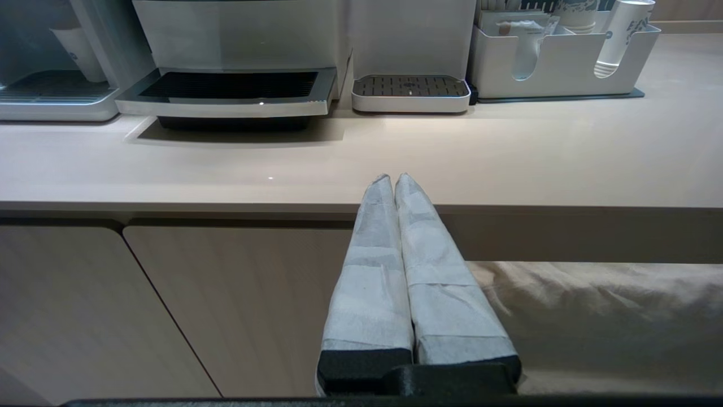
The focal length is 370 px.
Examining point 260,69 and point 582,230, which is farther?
point 260,69

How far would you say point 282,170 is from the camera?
476 mm

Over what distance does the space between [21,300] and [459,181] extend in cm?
68.2

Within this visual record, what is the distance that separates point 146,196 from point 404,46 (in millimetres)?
454

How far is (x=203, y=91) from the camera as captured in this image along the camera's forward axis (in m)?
0.531

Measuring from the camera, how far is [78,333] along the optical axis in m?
0.633

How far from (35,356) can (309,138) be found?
0.677 metres

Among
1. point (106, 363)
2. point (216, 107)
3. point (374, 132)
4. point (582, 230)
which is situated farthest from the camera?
point (106, 363)

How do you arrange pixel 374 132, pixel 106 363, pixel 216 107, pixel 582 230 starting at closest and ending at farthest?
pixel 582 230 < pixel 216 107 < pixel 374 132 < pixel 106 363

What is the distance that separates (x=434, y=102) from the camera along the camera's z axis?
57.8 cm

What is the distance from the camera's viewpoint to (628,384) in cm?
74.7

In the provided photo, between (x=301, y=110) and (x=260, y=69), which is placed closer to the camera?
(x=301, y=110)

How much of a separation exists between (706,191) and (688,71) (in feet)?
1.469

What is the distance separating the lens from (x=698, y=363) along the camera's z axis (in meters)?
0.732

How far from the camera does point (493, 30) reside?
569mm

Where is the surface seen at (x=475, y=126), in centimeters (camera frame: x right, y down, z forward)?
(17.1, -12.6, 55.7)

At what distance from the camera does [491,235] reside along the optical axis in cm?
45.1

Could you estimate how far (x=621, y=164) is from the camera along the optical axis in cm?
47.7

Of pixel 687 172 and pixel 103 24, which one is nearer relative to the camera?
pixel 687 172

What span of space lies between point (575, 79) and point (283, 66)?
48.0 cm

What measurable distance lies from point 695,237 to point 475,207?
271 millimetres

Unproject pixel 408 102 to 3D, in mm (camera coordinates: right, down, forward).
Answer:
(73, -170, 581)

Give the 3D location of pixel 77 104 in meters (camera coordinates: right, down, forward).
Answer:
(-0.434, -0.162, 0.558)
